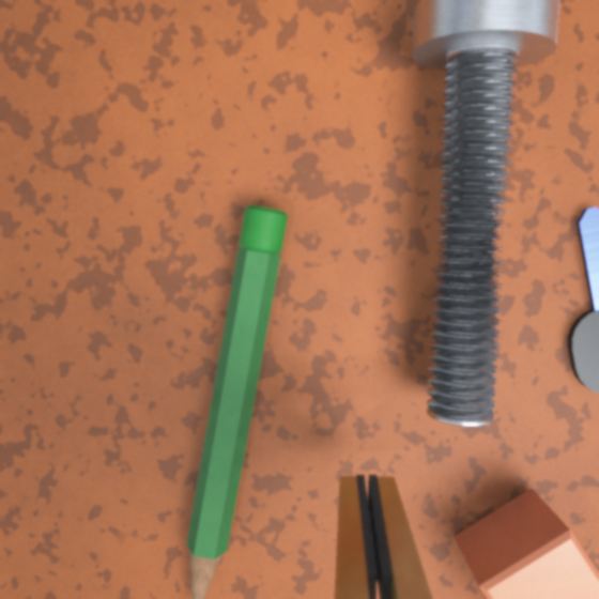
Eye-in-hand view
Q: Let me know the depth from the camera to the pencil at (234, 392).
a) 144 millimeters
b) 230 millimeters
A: a) 144 millimeters
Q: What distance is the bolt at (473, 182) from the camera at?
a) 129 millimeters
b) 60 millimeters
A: a) 129 millimeters
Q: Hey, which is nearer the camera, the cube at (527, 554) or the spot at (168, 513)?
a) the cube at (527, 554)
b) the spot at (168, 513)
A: a) the cube at (527, 554)
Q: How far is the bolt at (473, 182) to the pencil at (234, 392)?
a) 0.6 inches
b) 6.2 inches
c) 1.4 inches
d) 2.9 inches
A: d) 2.9 inches
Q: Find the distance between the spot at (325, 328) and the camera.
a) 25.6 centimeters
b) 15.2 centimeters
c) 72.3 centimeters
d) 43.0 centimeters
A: b) 15.2 centimeters
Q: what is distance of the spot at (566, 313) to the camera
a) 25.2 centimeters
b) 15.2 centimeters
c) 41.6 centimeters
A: b) 15.2 centimeters
